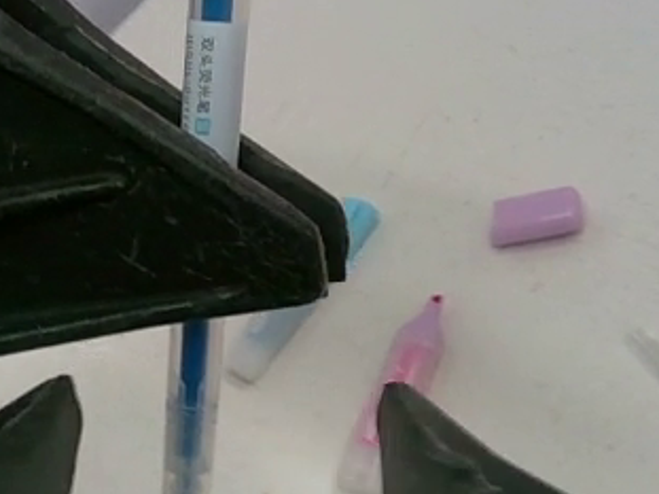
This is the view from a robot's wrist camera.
[request] depth of the surface at (x=594, y=37)
(Unit: mm)
[reply] The camera is 492 mm from the surface at (x=594, y=37).
[request] how far away is the surface at (x=73, y=32) from the camera in this shot
(Unit: mm)
[reply] Maybe 150 mm.
[request] the surface at (x=513, y=185) or the surface at (x=176, y=291) nearer to camera
[reply] The surface at (x=176, y=291) sits closer.
[request] If you measured from the camera, would the surface at (x=492, y=113) or the surface at (x=255, y=43) be closer?
[reply] The surface at (x=492, y=113) is closer to the camera.
[request] Taking depth into account, what's the distance between the surface at (x=492, y=113) and the surface at (x=168, y=130) in mm?
[reply] ~373 mm
[request] Give me the depth of the surface at (x=168, y=130). (Unit: mm)
[reply] Somewhere near 134 mm.
